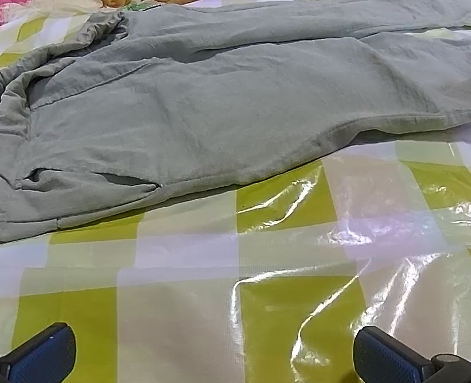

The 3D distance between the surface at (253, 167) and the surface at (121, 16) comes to 28.1cm.
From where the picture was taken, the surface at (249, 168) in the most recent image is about 26.5cm away.
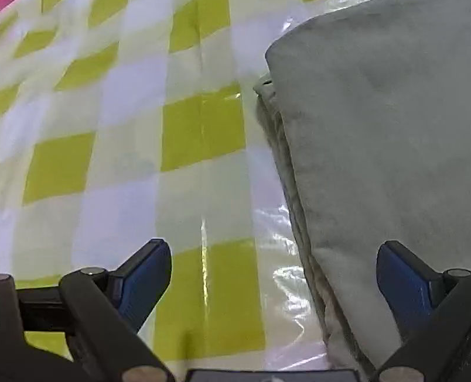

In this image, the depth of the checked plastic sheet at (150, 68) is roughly 31.9cm.
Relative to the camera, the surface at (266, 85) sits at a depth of 25.6cm.
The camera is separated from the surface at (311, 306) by 17.5cm.
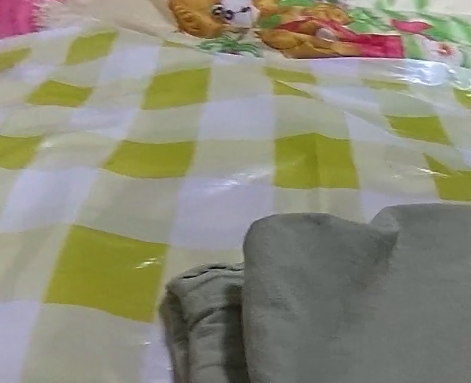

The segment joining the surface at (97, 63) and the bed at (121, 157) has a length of 19.8cm.
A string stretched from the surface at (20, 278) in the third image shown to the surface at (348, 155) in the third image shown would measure 22.4cm.
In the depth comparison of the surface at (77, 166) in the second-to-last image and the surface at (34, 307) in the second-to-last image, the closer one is the surface at (34, 307) in the second-to-last image.
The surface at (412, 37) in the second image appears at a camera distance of 21.0cm.
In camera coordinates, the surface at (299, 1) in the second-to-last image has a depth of 29.3cm.
